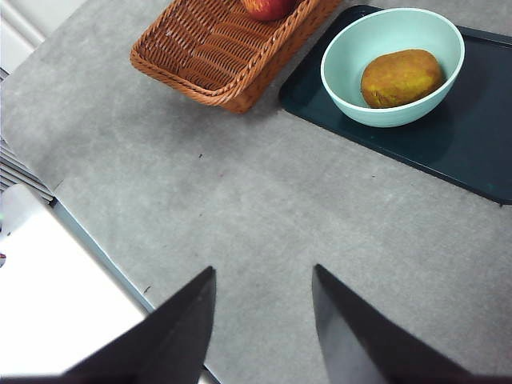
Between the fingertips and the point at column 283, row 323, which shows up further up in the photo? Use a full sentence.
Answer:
In the photo, the fingertips appear further up.
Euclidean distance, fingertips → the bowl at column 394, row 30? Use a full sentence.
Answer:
The distance from the fingertips to the bowl is 324 mm.
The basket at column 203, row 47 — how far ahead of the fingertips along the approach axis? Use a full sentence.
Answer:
In the gripper's forward direction, the gap from the tips to the basket measures 427 mm.
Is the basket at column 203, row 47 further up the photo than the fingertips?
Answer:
Yes.
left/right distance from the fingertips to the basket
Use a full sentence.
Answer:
Laterally, the basket lies away from the gripper tips by 80 mm left.
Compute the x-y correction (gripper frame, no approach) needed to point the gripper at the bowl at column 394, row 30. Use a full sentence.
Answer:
The sideways and vertical offset from the gripper's axis to the bowl at column 394, row 30 is 128 mm right and 91 mm up.
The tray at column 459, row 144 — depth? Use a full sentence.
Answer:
The tray at column 459, row 144 lies at roughly 321 mm from the camera.
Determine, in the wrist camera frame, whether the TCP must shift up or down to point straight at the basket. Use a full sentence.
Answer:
In my own camera frame, to point at the basket I have to go up.
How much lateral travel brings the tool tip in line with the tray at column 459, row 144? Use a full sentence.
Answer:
Relative to the jaws, the side-to-side position of the tray at column 459, row 144 is 174 mm right.
